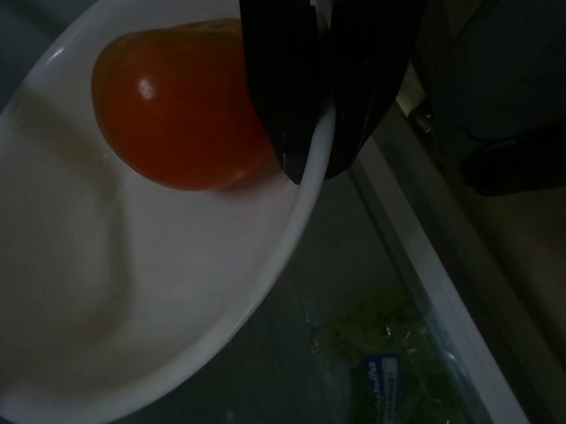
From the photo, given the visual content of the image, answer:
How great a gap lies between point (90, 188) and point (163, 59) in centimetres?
10.4

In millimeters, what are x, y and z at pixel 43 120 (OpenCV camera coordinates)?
(-111, -46, 162)

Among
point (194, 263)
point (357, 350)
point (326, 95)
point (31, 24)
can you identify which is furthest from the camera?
point (357, 350)

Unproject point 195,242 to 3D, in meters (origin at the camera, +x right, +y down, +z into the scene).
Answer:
(-0.034, 0.009, 0.138)

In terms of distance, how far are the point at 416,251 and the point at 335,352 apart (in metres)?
0.204

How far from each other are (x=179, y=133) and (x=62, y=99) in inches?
4.16

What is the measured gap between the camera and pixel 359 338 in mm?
325

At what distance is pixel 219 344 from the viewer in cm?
7.8

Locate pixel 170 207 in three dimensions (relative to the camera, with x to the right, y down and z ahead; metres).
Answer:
(-0.048, -0.005, 0.150)

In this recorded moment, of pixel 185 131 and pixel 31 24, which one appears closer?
pixel 185 131

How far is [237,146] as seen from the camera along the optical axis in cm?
10.1

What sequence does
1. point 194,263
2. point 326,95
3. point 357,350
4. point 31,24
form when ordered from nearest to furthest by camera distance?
point 326,95
point 194,263
point 31,24
point 357,350

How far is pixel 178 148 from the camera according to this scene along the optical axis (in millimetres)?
97

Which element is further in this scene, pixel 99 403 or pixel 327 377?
pixel 327 377

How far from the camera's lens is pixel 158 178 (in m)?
0.107

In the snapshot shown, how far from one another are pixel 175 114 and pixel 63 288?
101 millimetres

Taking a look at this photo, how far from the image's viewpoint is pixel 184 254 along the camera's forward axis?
140 mm

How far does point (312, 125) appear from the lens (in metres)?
0.074

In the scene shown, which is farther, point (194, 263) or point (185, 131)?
point (194, 263)

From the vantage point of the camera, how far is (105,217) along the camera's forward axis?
165 mm

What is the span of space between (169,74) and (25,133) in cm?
11.5

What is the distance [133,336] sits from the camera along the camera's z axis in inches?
4.98
